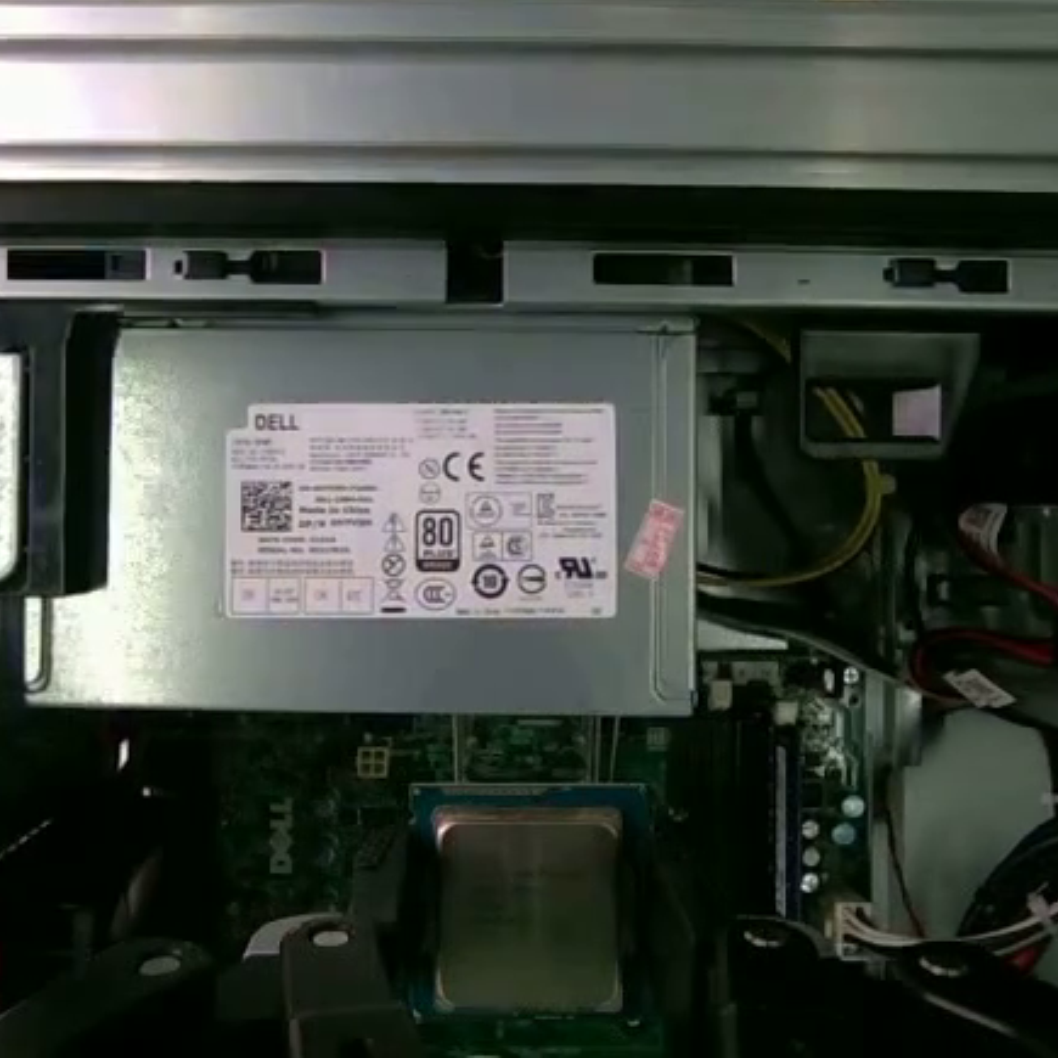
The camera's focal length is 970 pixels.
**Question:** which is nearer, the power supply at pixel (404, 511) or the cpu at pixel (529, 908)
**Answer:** cpu

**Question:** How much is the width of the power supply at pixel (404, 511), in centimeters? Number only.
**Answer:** 7.9

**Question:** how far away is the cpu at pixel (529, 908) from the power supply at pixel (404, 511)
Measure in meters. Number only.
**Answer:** 0.077

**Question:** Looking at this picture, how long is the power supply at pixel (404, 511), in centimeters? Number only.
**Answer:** 11.6

